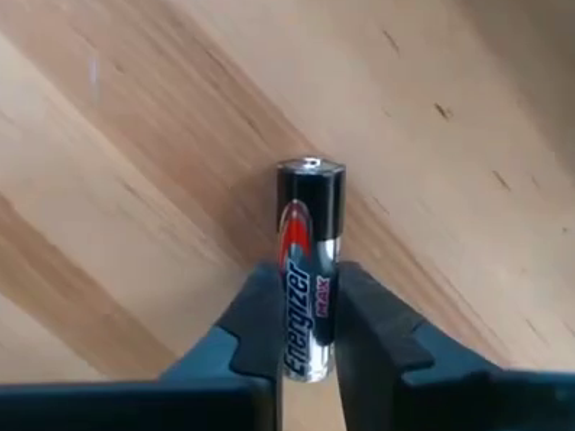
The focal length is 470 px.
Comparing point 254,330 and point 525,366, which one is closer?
point 254,330

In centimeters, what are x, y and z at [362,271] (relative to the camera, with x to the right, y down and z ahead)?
(1.6, 1.2, 10.2)

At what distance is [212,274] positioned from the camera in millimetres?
106

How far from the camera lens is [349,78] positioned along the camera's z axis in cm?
9.5

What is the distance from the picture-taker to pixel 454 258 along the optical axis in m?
0.112

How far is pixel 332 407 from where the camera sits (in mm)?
122

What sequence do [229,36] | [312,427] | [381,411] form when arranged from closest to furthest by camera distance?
[381,411] → [229,36] → [312,427]

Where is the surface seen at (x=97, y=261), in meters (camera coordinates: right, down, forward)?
(-0.042, 0.010, 0.101)

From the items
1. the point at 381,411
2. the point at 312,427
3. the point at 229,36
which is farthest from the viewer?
the point at 312,427

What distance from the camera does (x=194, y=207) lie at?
100 millimetres

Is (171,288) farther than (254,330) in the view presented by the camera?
Yes

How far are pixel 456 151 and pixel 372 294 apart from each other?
0.038 meters

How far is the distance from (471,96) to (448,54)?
0.010 metres

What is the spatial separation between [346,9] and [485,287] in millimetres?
72

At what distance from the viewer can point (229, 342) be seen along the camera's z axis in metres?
0.068

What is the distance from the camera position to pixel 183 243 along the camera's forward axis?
0.103 metres

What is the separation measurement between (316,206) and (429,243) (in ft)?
0.108

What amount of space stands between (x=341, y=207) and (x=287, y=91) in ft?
0.085

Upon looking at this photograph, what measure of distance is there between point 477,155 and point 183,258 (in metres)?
0.068

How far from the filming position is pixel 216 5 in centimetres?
8.8

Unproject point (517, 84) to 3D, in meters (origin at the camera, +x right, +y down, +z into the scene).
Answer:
(0.048, -0.028, 0.100)

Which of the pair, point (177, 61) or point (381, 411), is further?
point (177, 61)

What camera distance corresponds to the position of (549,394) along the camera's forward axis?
0.036m
